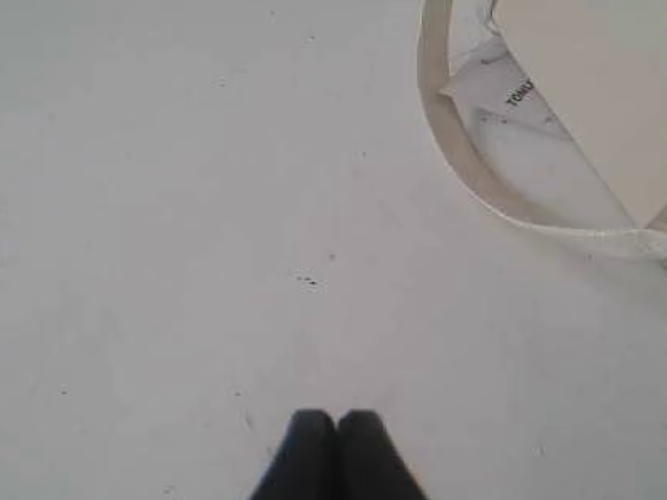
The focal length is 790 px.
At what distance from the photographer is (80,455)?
0.282m

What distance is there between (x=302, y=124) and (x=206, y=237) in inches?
3.34

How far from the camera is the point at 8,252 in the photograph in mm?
374

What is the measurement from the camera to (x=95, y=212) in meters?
0.380

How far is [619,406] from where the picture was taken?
0.254m

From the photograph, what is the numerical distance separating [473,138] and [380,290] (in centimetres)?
9.8

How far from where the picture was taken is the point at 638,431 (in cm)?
24.7

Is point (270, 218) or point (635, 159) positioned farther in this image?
point (270, 218)

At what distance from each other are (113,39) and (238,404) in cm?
30.8

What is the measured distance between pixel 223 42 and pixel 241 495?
29.7cm

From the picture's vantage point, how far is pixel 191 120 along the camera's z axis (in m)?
0.415

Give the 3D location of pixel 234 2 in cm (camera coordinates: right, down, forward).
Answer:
(-6.3, -15.7, 50.4)

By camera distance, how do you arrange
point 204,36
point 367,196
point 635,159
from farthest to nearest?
1. point 204,36
2. point 367,196
3. point 635,159

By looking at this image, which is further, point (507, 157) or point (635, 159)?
point (507, 157)

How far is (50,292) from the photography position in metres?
0.348

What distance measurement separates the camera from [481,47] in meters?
0.404

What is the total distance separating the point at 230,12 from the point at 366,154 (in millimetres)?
184

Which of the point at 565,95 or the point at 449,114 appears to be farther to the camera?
the point at 449,114

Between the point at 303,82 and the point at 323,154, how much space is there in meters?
0.067

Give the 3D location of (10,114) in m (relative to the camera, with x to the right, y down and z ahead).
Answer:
(-0.190, -0.080, 0.466)

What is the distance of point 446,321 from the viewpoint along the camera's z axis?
0.291m

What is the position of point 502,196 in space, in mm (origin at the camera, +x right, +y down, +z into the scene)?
(71, -22, 331)

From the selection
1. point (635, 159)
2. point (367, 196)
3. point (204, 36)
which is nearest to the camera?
point (635, 159)
